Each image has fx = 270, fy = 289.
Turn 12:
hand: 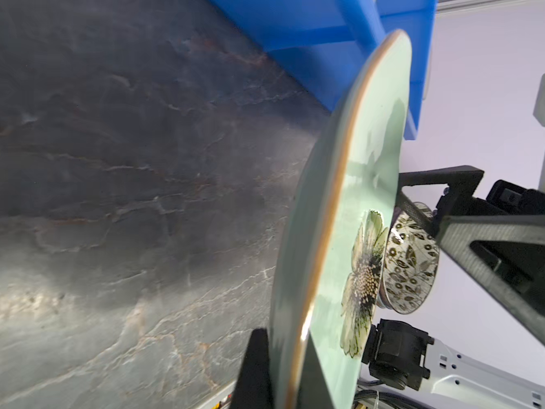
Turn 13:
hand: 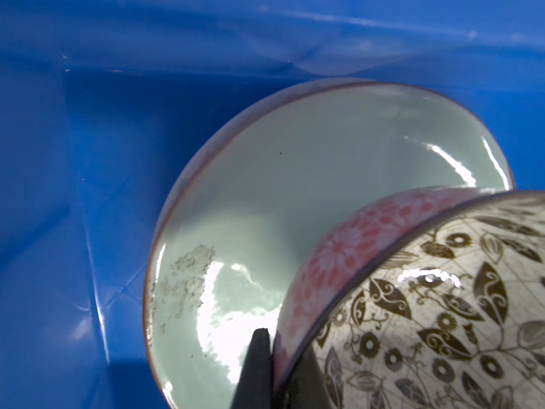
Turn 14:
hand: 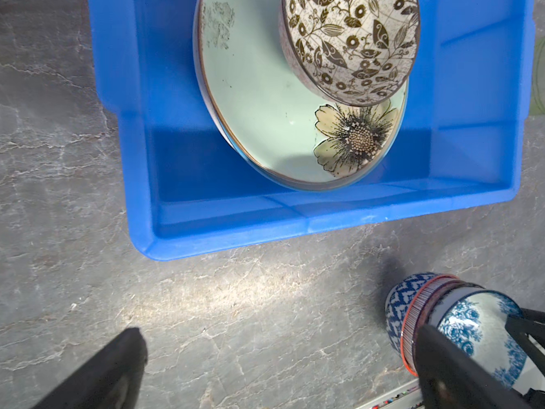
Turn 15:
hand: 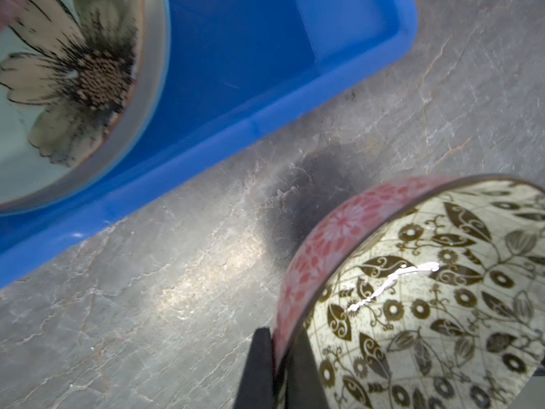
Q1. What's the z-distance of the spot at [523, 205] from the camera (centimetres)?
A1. About 9.2 centimetres.

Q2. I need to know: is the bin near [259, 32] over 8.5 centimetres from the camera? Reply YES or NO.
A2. YES.

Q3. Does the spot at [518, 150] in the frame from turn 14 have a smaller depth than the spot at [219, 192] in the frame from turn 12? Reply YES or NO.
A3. NO.

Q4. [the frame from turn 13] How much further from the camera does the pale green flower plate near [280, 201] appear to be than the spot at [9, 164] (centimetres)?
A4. About 3.6 centimetres.

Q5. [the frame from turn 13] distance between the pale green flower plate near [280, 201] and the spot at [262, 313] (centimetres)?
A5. About 5.8 centimetres.

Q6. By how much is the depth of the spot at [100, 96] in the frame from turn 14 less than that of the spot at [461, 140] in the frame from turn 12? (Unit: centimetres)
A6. 54.9 centimetres.

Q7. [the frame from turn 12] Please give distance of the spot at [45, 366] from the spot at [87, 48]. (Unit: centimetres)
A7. About 13.8 centimetres.

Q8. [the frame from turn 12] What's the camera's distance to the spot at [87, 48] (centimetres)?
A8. About 12.2 centimetres.

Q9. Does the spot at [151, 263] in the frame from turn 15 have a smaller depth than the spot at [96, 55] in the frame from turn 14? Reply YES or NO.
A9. NO.

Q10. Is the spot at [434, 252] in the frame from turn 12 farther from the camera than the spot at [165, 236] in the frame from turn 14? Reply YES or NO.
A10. YES.

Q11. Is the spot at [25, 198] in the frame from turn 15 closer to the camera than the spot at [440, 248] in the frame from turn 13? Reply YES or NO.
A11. NO.

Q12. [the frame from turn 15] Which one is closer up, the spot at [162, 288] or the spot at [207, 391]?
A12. The spot at [162, 288].

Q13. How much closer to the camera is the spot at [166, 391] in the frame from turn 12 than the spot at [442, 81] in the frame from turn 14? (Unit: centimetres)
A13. 13.4 centimetres.

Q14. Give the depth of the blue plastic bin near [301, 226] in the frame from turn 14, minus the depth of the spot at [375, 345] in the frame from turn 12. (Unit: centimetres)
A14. -28.3 centimetres.

